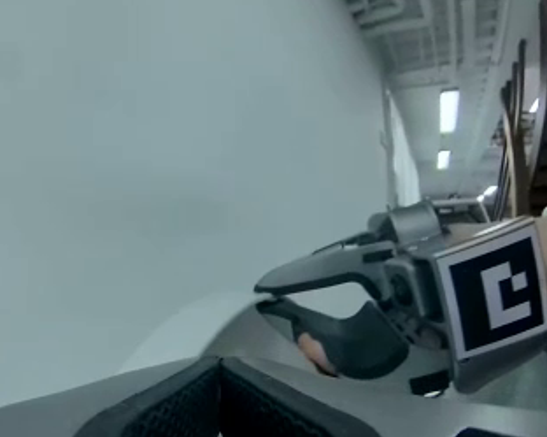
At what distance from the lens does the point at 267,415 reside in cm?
7.5

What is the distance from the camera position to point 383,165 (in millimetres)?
1973

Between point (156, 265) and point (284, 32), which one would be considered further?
point (284, 32)

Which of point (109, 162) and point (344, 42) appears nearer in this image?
point (109, 162)

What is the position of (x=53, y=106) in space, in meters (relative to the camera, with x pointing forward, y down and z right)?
(0.228, -0.137, -0.248)

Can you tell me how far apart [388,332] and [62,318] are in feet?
1.11

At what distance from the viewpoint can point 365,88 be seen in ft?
5.28

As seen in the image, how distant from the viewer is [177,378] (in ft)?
0.26

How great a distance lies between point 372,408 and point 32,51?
1.356ft

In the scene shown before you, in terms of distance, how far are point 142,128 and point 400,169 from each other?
2.70 meters

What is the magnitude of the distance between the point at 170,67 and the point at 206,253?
324mm

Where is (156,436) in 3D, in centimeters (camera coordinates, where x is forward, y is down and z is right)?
(6.0, 6.7, -3.2)

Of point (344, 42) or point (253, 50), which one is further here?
point (344, 42)

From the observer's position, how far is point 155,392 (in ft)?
0.22

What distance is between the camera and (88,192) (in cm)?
27.1

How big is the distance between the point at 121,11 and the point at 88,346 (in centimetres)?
48.2

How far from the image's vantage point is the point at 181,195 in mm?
403

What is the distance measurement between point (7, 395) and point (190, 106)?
0.49 m

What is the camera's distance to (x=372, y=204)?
1633 mm

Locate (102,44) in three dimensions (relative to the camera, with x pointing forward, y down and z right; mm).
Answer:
(273, -242, -218)

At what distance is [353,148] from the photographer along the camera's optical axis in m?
1.28

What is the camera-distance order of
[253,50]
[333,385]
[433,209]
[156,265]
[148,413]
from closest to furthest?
[148,413], [333,385], [433,209], [156,265], [253,50]

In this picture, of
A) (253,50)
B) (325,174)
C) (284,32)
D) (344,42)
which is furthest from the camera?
(344,42)
